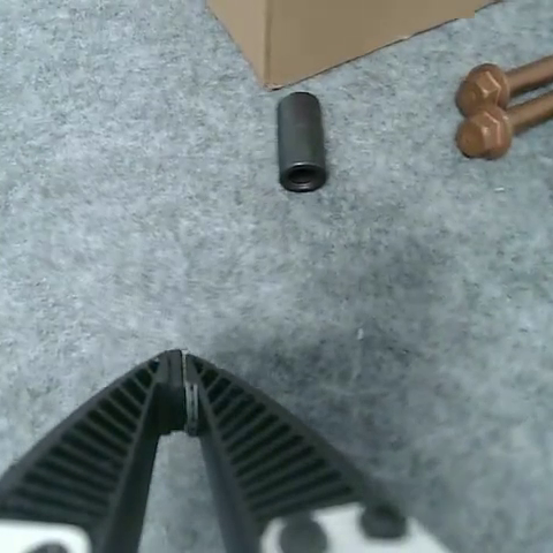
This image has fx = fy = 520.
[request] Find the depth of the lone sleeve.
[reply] Around 191 millimetres
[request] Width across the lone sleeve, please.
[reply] Around 17 millimetres
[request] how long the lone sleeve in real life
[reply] Around 38 millimetres
